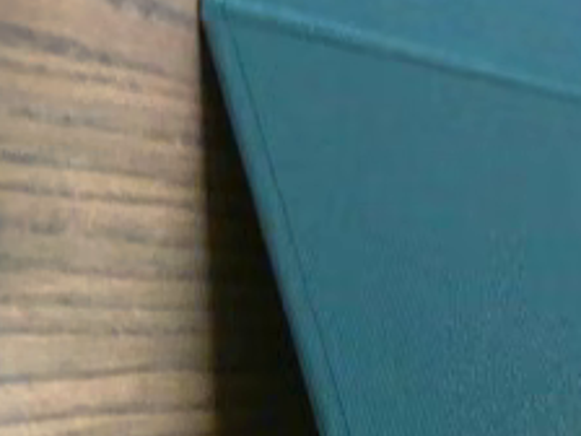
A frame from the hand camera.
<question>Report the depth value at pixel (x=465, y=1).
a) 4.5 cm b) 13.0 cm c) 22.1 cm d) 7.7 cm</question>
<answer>c</answer>
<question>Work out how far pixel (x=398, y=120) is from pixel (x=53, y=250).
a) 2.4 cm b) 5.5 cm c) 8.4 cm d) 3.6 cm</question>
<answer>c</answer>
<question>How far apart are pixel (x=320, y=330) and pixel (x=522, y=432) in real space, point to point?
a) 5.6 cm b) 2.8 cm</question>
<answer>a</answer>
